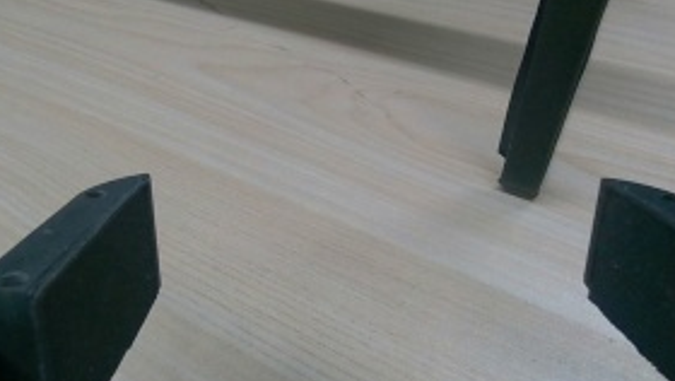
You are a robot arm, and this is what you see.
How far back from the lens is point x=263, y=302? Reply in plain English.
Point x=263, y=302 has a depth from the camera of 8.9 centimeters.
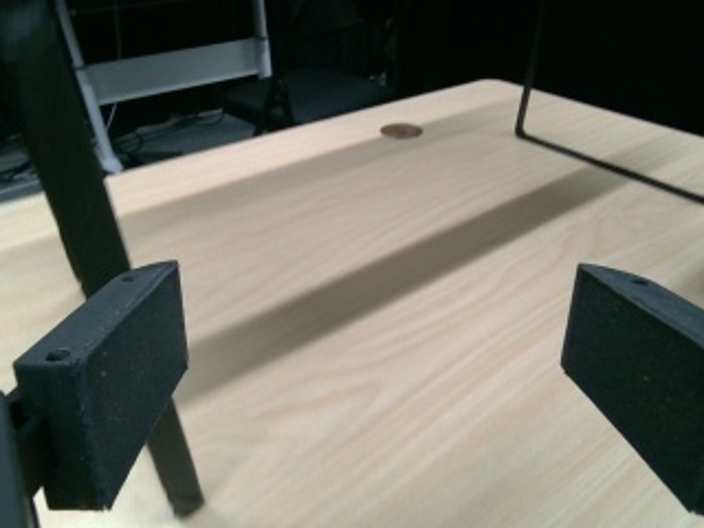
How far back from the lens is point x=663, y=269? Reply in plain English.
Point x=663, y=269 has a depth from the camera of 29.6 centimeters.
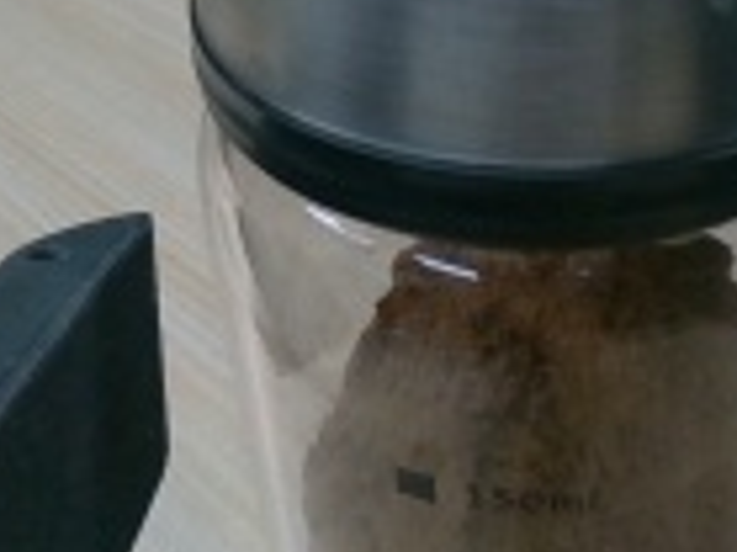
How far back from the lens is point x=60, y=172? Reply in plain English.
Point x=60, y=172 has a depth from the camera of 24.2 centimeters.
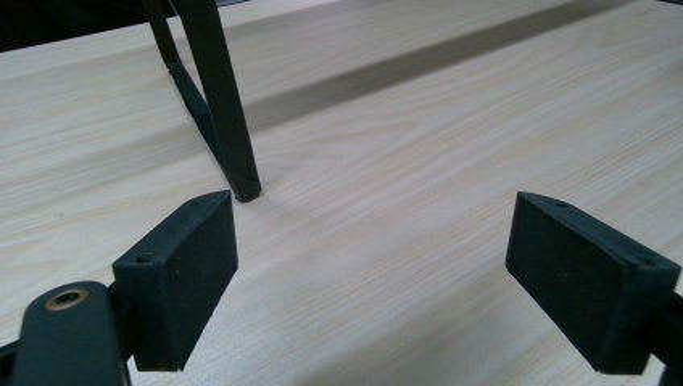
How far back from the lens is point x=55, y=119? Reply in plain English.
Point x=55, y=119 has a depth from the camera of 21.0 centimeters.
